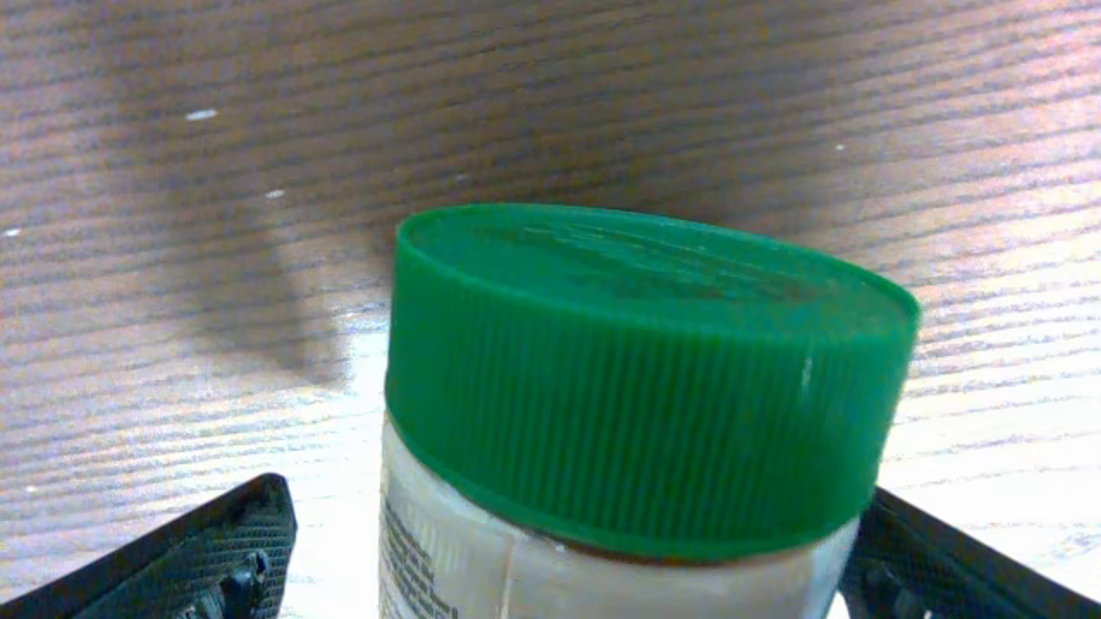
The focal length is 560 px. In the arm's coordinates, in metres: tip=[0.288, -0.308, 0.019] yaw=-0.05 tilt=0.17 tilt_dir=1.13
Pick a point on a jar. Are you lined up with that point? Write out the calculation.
Jar: pixel (647, 368)
Going straight down, the gripper lands at: (542, 430)
Gap right in the picture: about 0.007 m
Gap up in the picture: about 0.038 m
Picture right, in the arm's axes = (cos(yaw), sin(yaw)) = (cos(-0.05), sin(-0.05)) = (0.999, -0.050)
Picture up, in the arm's axes = (-sin(yaw), cos(yaw)) = (0.050, 0.999)
Move = gap right * picture right + gap up * picture up = 0.007 * (0.999, -0.050) + 0.038 * (0.050, 0.999) = (0.009, 0.038) m
Goal = tip + move = (0.288, -0.308) + (0.009, 0.038) = (0.297, -0.270) m
Length of the move = sqrt(0.009^2 + 0.038^2) = 0.039 m
Lined up (within 0.02 m)? 0.039 >= 0.02, so no
